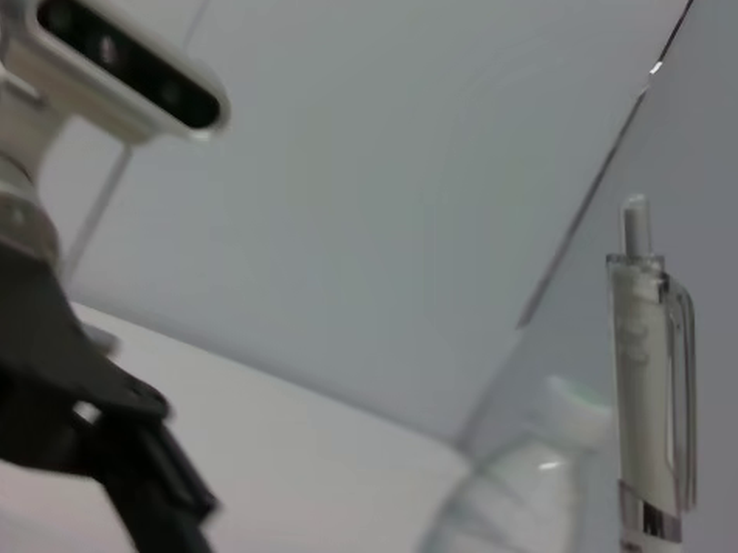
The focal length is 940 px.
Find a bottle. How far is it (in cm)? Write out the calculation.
Pixel: (518, 505)
Endpoints: (487, 462), (582, 521)
Size in pixels = √((582 − 487)² + (521 − 462)²) = 112 px
Real size ≈ 4.6 cm
Distance = focal length × real size / size in pixels = 940 × 4.6 / 112 = 38.6 cm
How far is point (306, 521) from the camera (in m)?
0.592
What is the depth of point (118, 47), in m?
0.335
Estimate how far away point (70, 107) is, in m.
0.346
